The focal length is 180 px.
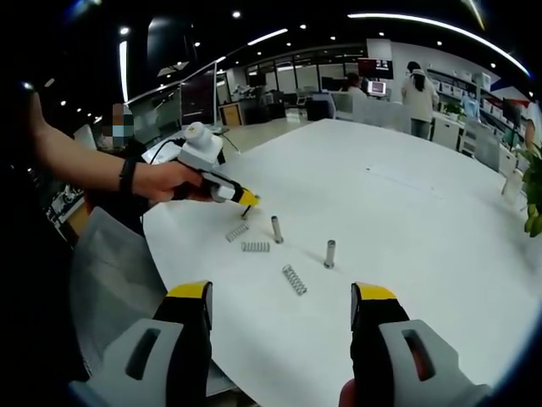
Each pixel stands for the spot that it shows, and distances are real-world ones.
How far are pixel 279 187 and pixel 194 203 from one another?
250mm

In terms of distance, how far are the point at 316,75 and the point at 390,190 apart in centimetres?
561.8

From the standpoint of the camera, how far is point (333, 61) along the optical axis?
12.465ft

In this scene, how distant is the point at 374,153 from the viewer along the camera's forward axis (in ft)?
1.922

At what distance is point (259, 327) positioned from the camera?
20.8 cm

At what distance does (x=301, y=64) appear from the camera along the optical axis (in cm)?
423.1

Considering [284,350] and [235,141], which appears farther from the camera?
[235,141]

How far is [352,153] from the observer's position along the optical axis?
60.0 cm

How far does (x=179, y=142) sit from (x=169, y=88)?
6.272 meters

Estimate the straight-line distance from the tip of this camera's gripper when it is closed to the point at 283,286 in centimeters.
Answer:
14.4

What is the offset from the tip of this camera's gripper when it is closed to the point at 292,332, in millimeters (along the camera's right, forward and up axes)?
(16, 71, -105)

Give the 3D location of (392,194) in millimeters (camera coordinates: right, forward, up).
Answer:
(288, 385, 32)

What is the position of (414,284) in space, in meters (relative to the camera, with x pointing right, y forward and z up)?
(0.219, 0.206, -0.123)

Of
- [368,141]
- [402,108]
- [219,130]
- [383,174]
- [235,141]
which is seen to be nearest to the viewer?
[383,174]

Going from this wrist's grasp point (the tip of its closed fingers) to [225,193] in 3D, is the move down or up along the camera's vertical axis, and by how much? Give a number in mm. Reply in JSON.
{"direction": "up", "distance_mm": 86}

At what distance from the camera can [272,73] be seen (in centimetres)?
463.4

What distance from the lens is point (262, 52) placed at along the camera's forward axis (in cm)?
425.3

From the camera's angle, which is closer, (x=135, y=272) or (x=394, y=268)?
(x=394, y=268)

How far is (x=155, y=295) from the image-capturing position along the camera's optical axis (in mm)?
317

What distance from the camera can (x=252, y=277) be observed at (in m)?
0.276

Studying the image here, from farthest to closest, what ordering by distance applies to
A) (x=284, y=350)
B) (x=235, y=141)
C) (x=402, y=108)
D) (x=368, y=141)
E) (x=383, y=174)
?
(x=235, y=141) > (x=402, y=108) > (x=368, y=141) > (x=383, y=174) > (x=284, y=350)

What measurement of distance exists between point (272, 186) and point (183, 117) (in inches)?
22.88

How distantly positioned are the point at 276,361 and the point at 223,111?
5766 mm

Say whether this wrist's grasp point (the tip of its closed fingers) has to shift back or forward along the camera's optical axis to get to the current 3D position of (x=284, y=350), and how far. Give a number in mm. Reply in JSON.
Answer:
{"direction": "forward", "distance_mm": 52}

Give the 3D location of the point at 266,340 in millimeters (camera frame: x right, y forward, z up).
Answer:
(-15, 192, -178)

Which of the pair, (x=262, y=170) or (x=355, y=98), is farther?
(x=355, y=98)

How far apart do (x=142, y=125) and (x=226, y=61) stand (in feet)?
11.322
